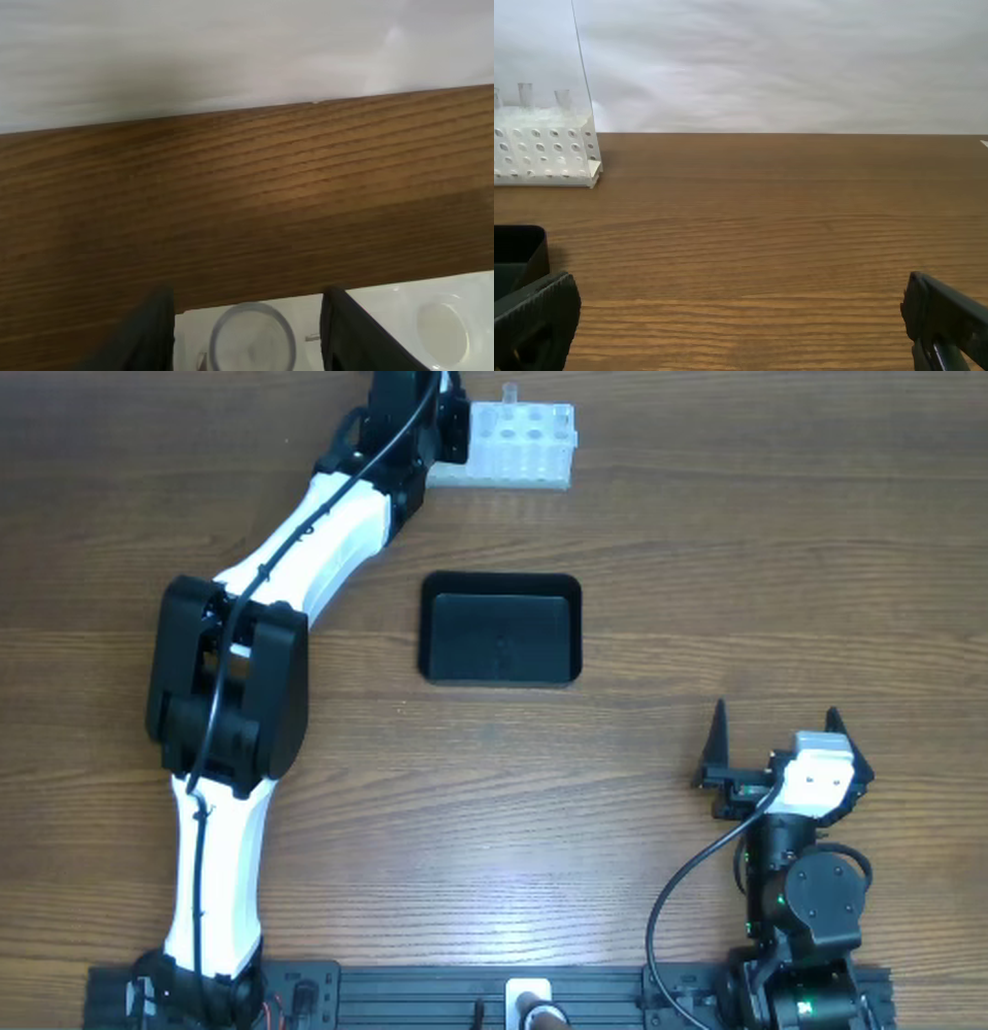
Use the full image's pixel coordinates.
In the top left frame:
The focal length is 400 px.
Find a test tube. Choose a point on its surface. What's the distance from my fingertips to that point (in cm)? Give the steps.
Where the fingertips would meet: pixel (245, 308), depth ≈ 9.7 cm
Test tube: pixel (223, 335), depth ≈ 19.4 cm
Forward = object depth - fingertip depth = 19.4 - 9.7 = 9.7 cm
Right of the fingertips ≈ -1.1 cm
Down from the fingertips ≈ 4.9 cm
Straight-line distance = sqrt(forward^2 + right^2 + down^2) = sqrt(9.7^2 + (-1.1)^2 + 4.9^2) = 10.9 cm
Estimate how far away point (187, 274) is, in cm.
21.1
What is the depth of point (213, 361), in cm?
18.8
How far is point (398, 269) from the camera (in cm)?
21.5
